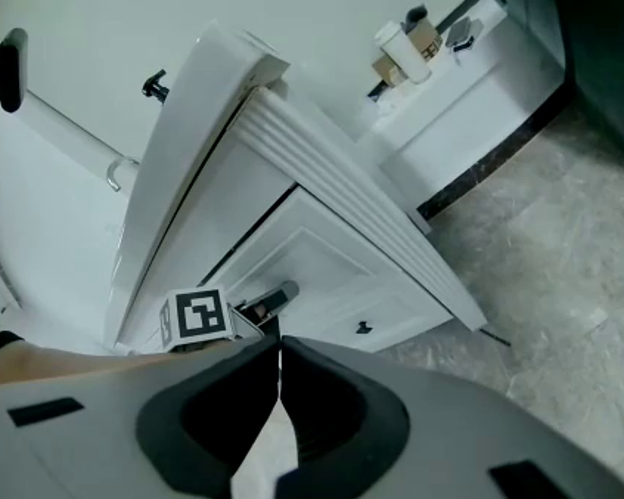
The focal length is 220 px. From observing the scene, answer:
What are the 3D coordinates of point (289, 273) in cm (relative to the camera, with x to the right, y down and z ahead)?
(-3.3, 3.7, 33.5)

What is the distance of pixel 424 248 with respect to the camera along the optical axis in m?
0.324

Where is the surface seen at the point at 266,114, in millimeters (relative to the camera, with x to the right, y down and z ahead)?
(-38, -118, 171)

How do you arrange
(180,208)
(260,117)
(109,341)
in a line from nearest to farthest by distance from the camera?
(260,117)
(180,208)
(109,341)

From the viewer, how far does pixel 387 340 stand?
0.533 metres

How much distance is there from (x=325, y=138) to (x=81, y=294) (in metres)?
2.003

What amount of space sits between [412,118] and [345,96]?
0.210 meters

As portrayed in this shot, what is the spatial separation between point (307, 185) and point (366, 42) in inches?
28.36

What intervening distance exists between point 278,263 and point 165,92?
31.6 centimetres

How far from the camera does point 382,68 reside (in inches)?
23.63

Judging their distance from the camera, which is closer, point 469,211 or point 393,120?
point 393,120

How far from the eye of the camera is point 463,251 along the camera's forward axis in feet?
2.202

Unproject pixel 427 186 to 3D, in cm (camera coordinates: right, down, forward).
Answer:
(40.9, -21.3, 73.3)

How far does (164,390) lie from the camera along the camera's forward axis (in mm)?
56

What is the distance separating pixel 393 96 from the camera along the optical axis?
61.8 centimetres

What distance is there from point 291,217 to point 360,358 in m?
0.193

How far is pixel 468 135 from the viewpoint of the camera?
1.960 ft

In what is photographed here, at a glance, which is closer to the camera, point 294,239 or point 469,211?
point 294,239

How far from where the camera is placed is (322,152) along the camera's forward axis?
20.5 centimetres

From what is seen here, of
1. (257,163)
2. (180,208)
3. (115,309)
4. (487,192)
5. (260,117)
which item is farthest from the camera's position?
(487,192)

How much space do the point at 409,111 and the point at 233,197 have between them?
601 millimetres

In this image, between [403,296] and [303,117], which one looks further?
[403,296]

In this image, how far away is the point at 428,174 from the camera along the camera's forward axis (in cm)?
70.3
